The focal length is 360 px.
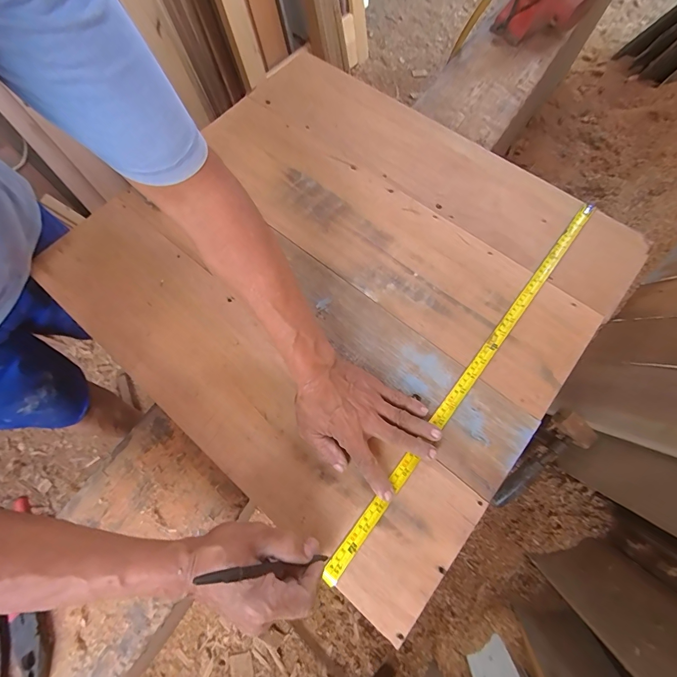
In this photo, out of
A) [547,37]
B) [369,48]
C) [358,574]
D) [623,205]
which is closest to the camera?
[358,574]

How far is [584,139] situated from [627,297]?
2.099ft

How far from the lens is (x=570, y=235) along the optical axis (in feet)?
1.805

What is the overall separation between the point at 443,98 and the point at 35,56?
677 millimetres

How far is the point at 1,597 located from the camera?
0.278m

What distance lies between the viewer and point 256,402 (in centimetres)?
45.9

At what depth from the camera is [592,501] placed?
0.661 m

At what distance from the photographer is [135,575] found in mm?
315

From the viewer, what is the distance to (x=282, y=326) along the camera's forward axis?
38.9 cm

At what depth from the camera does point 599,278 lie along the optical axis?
1.715ft

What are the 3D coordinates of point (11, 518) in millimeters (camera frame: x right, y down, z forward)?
(-289, 158, 314)

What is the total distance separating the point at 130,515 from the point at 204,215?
36.8cm

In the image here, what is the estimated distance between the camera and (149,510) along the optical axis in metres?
0.436

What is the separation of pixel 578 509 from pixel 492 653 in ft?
0.953

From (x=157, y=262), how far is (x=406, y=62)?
175.6cm

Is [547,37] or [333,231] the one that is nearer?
[333,231]

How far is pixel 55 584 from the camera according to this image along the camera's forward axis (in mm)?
291

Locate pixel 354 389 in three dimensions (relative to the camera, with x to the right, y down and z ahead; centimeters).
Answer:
(2.0, 6.2, 42.7)

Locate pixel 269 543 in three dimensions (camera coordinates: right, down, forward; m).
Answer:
(-0.067, 0.198, 0.343)

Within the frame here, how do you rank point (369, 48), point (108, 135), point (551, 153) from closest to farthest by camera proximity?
point (108, 135) < point (551, 153) < point (369, 48)

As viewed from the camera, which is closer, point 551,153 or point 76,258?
point 76,258

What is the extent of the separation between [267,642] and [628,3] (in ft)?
10.141

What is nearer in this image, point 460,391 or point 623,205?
point 460,391
